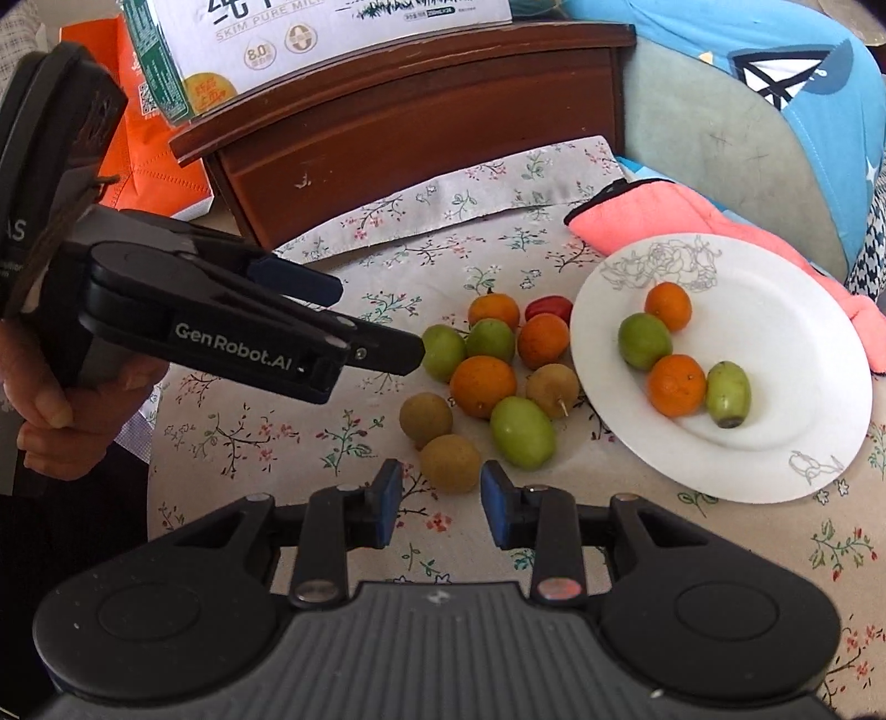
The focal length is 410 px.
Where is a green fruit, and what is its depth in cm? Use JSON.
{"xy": [524, 433], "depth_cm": 18.3}
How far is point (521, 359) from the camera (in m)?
0.238
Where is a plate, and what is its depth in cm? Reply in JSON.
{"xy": [761, 313], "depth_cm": 20.7}
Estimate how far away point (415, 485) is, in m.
0.203
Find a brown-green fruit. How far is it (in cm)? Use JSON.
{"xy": [450, 461], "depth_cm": 18.3}
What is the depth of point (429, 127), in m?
0.341
